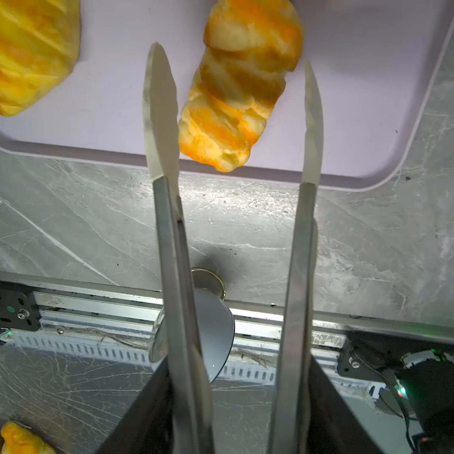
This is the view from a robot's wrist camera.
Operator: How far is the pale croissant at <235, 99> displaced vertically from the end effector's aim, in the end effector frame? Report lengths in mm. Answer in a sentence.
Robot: You need 79 mm up.
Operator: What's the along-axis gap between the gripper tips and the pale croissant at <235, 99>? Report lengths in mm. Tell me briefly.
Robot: 107 mm along the approach axis.
